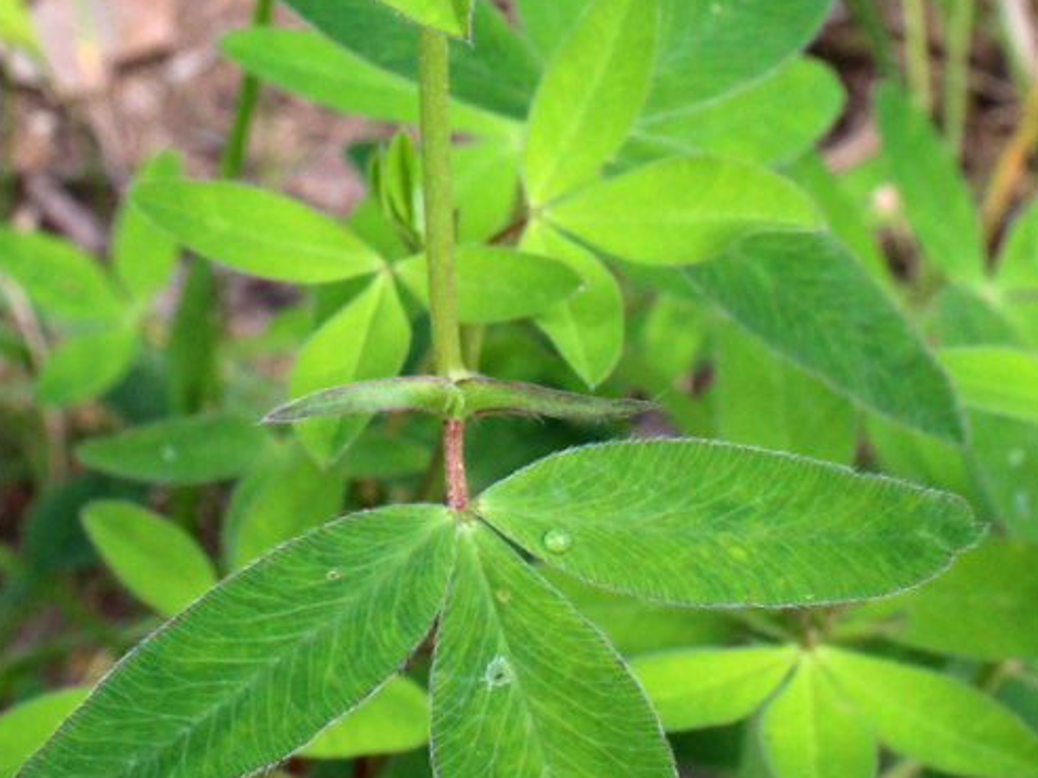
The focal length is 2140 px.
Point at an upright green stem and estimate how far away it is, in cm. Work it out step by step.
Pixel: (444, 239)
Endpoints: (425, 30), (456, 507)
Apparent span = sqrt((456 - 425)^2 + (507 - 30)^2) = 478 px
Actual span: about 3.7 cm
Depth = focal length * actual span / apparent span = 2140 * 3.7 / 478 = 16.6 cm
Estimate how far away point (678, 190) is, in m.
0.190
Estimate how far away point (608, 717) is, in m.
0.155
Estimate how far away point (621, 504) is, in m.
0.165
